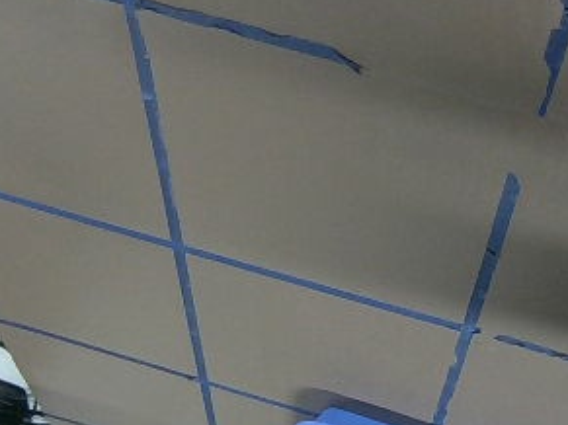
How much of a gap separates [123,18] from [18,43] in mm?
90

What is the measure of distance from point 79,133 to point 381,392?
35.4 centimetres

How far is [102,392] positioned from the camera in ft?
3.396

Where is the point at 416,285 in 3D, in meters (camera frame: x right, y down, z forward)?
(0.098, 0.054, 0.663)

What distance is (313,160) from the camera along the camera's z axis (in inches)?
23.36

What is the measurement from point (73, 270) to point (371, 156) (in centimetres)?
35.8

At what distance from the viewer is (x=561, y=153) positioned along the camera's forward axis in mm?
513

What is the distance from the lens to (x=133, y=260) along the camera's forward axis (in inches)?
30.45

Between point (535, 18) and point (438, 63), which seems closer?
point (535, 18)

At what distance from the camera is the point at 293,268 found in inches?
27.54

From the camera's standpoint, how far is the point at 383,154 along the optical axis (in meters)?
0.566

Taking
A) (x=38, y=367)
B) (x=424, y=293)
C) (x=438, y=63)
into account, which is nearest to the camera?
(x=438, y=63)

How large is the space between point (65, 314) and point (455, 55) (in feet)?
1.791

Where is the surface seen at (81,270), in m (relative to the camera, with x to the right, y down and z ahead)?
(-0.178, 0.052, 0.818)

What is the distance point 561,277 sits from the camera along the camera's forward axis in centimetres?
59.7

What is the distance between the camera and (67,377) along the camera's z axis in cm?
103.2

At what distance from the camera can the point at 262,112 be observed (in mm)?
575

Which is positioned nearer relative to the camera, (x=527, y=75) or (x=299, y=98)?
(x=527, y=75)

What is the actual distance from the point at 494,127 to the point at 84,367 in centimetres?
61.8

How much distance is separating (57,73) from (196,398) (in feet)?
1.484

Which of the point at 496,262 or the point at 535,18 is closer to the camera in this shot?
the point at 535,18

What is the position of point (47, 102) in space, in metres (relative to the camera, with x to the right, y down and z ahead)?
(-0.159, -0.074, 0.642)

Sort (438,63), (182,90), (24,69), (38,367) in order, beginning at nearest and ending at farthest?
(438,63) → (182,90) → (24,69) → (38,367)
